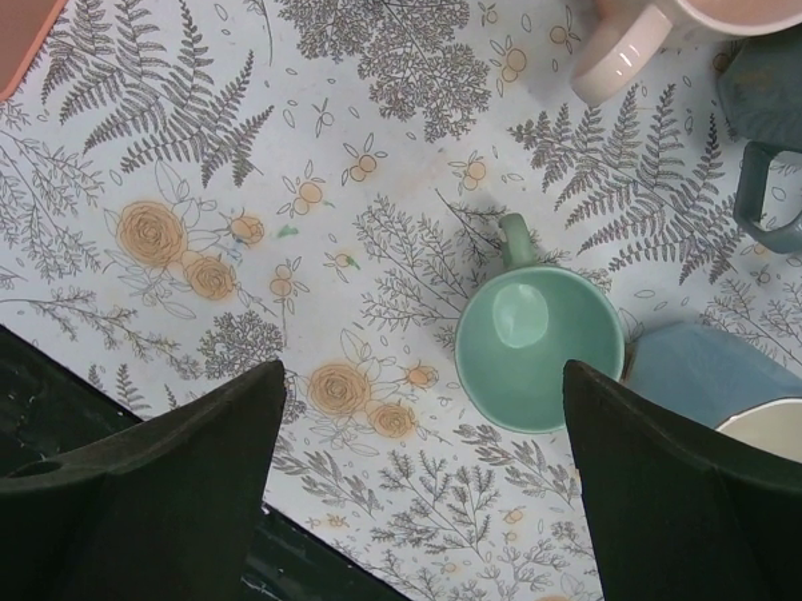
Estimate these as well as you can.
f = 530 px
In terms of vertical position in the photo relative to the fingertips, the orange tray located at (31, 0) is further up.
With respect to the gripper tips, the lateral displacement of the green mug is 0.069 m right.
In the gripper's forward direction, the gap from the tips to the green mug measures 0.121 m.
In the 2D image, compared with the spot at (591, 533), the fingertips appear higher.
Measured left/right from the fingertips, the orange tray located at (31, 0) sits 0.188 m left.
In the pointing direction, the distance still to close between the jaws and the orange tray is 0.187 m.
